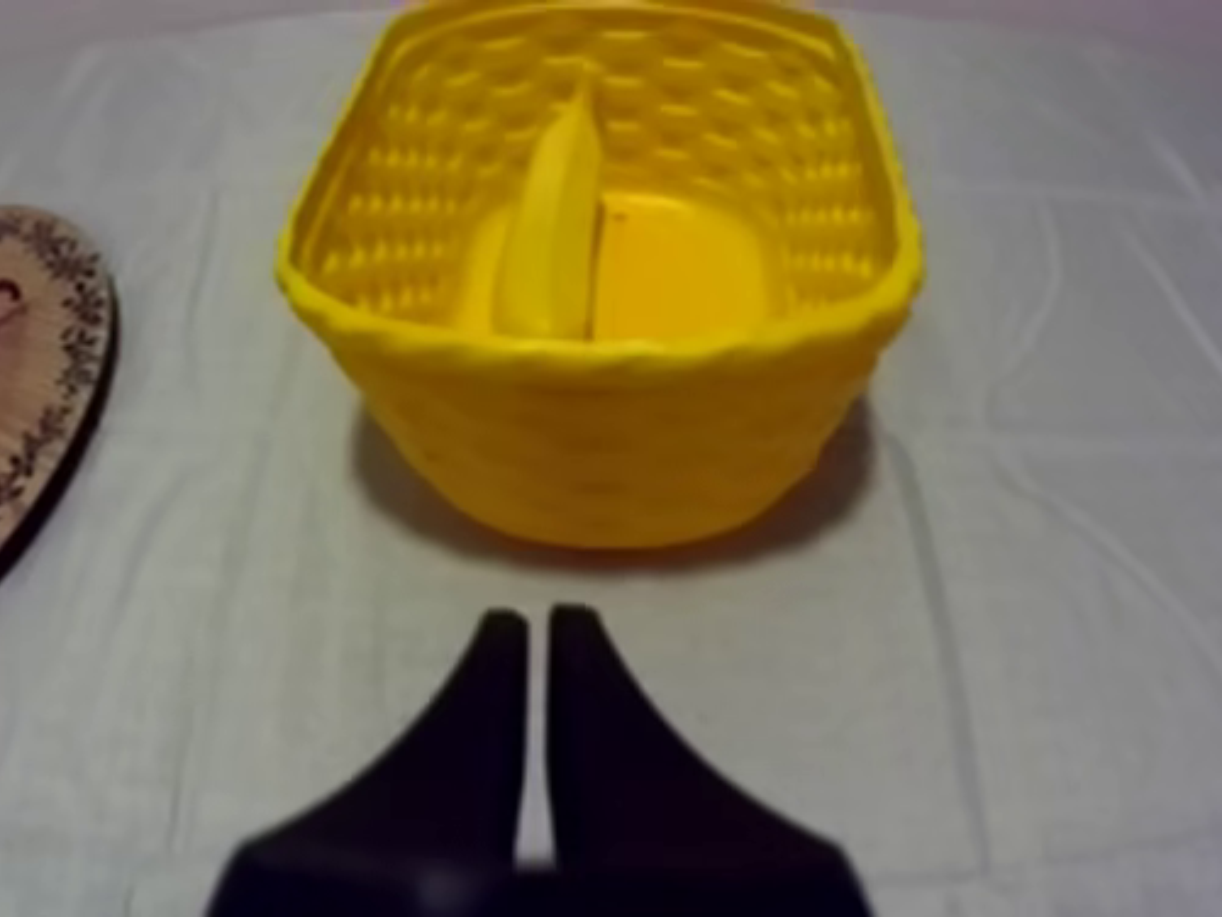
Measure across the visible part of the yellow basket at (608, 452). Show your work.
Physical span ≈ 17.1 cm
Edges: (276, 274), (923, 274)
Span in pixels = 923 - 276 = 647 px
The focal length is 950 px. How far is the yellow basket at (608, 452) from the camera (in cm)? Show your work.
Distance from the camera = focal length * physical span / span in pixels = 950 * 17.1 / 647 = 25.1 cm
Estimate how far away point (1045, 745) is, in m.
0.263
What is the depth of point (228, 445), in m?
0.347
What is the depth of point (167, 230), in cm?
43.5
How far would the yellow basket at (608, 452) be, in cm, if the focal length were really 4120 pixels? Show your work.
Distance from the camera = focal length * physical span / span in pixels = 4120 * 17.1 / 647 = 108.9 cm
